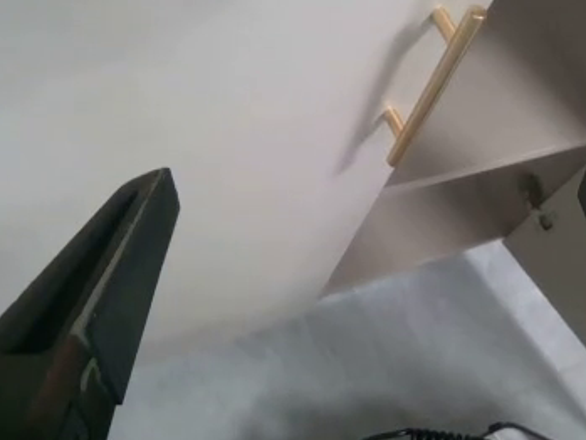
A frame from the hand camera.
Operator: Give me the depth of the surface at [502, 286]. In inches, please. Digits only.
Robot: 41.8
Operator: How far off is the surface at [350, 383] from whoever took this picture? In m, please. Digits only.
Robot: 0.924
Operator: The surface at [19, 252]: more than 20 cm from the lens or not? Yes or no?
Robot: yes
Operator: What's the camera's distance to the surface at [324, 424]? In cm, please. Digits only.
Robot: 88.7
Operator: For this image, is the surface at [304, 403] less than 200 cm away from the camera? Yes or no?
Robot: yes
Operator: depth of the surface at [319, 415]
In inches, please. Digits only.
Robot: 35.1
